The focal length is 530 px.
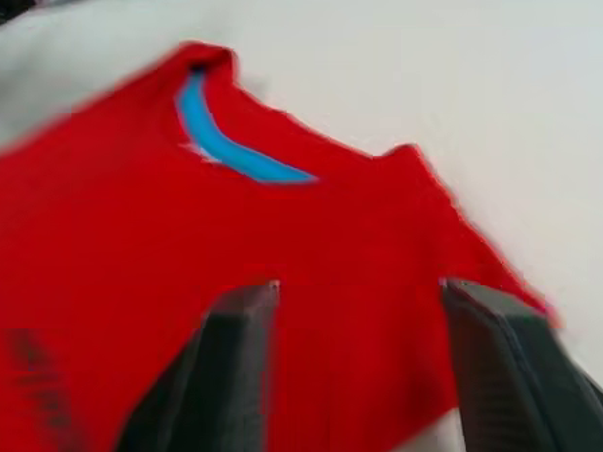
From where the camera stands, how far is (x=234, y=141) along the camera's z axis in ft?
0.653

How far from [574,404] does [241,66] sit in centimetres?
23.1

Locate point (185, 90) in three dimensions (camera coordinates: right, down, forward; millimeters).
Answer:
(-48, -56, 226)

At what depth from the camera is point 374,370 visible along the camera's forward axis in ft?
0.344

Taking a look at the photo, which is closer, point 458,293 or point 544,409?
point 544,409

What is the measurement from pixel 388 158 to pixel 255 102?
7.3 centimetres

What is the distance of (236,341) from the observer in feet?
0.229

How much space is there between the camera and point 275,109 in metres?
0.213

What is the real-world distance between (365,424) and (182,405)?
0.051 m

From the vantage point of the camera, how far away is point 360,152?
186mm

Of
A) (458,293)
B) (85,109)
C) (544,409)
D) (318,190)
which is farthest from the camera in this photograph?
(85,109)

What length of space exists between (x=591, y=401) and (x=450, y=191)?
0.345 feet

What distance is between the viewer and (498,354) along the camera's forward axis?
0.068 metres

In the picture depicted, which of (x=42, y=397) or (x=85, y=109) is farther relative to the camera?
(x=85, y=109)

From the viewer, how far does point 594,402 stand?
0.060m

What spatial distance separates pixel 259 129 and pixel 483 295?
134 mm

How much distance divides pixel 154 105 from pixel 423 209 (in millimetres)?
128

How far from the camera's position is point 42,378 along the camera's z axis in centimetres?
11.9

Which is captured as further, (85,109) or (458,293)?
(85,109)

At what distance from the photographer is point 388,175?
163 mm

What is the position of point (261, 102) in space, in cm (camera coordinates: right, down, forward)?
(-1.7, -5.3, 23.4)

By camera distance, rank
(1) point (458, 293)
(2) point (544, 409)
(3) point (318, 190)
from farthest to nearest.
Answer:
1. (3) point (318, 190)
2. (1) point (458, 293)
3. (2) point (544, 409)

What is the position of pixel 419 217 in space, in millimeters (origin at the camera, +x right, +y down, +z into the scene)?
(33, -2, 144)
